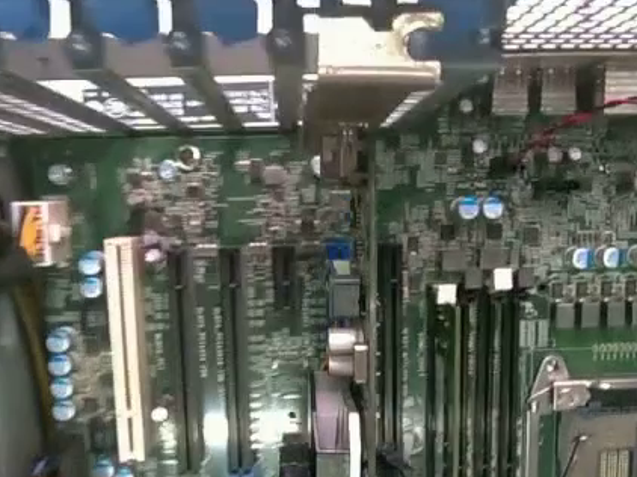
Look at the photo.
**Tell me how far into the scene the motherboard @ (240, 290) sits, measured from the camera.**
In this image, the depth of the motherboard @ (240, 290) is roughly 23.2 cm.

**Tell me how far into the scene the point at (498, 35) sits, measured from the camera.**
In this image, the depth of the point at (498, 35) is roughly 12.6 cm.

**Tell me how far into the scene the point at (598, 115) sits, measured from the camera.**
In this image, the depth of the point at (598, 115) is roughly 21.3 cm.

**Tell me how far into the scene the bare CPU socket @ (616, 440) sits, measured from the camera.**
In this image, the depth of the bare CPU socket @ (616, 440) is roughly 24.2 cm.

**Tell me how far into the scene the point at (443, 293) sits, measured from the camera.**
In this image, the depth of the point at (443, 293) is roughly 21.7 cm.

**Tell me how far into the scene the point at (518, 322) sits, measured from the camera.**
In this image, the depth of the point at (518, 322) is roughly 23.4 cm.

